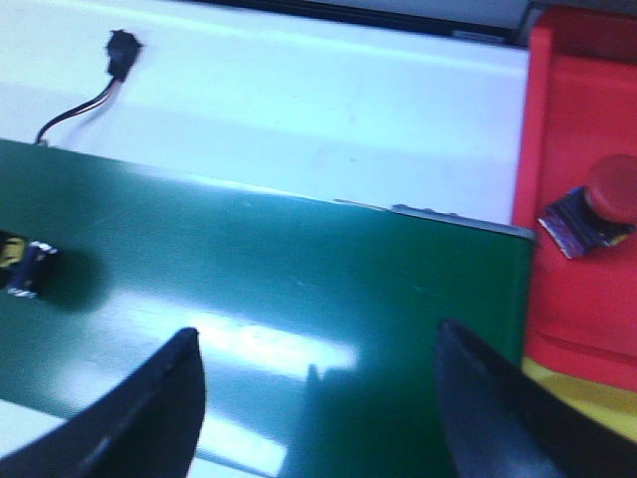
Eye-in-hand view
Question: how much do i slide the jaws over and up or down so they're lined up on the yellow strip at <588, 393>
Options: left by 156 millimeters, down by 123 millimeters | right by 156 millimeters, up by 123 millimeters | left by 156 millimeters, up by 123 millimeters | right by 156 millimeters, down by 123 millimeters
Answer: right by 156 millimeters, down by 123 millimeters

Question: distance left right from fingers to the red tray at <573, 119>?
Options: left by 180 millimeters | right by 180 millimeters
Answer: right by 180 millimeters

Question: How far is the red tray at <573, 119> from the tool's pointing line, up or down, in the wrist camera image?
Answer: Up by 19 millimeters

